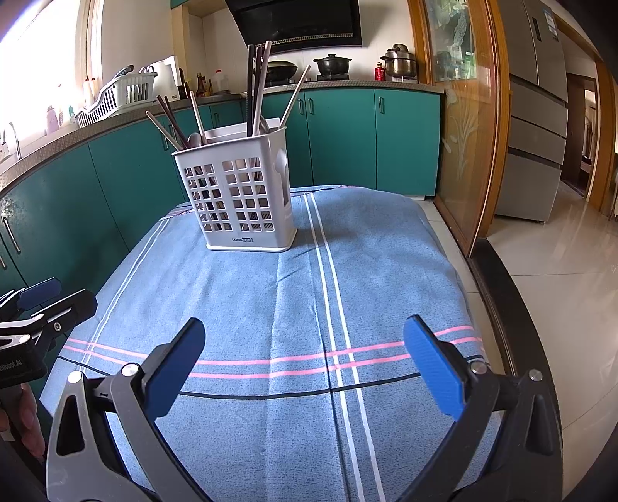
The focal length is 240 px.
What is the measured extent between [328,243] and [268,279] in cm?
9.8

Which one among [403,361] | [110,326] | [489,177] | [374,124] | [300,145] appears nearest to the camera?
[403,361]

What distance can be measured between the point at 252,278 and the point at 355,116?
132.6 cm

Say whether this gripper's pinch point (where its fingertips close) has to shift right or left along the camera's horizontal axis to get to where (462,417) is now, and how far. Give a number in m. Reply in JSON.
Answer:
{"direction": "right", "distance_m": 0.042}

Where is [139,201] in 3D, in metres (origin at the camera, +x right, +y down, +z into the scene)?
(-0.580, -0.174, 0.671)

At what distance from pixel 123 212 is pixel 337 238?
70.6 centimetres

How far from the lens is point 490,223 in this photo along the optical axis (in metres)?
1.035

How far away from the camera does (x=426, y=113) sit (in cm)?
112.8

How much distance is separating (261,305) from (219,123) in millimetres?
1221

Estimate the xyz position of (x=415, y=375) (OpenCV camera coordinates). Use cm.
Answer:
(9.1, 10.4, 16.4)

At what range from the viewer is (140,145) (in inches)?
24.79

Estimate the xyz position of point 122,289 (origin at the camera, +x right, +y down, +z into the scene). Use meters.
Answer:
(-0.283, 0.060, 0.286)

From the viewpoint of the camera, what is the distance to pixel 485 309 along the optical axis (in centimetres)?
73.9

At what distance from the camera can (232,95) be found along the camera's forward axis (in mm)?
1155

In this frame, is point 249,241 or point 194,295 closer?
point 194,295

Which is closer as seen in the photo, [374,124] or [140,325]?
[140,325]

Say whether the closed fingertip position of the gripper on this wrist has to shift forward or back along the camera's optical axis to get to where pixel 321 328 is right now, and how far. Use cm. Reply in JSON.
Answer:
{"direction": "forward", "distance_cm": 8.9}

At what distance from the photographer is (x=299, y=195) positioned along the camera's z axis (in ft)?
1.452

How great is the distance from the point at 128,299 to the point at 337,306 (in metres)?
0.290

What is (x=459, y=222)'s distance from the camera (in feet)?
3.550

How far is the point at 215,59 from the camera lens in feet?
4.799

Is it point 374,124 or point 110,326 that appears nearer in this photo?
point 110,326

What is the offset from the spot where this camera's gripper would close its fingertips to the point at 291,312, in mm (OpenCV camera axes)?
(-15, 27, 109)

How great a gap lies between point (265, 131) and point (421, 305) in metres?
0.271

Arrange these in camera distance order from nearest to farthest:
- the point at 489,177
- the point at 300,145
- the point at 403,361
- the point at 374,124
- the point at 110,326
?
1. the point at 403,361
2. the point at 110,326
3. the point at 489,177
4. the point at 374,124
5. the point at 300,145

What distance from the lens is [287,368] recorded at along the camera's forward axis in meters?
0.187

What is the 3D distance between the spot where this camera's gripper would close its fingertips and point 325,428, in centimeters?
9.5
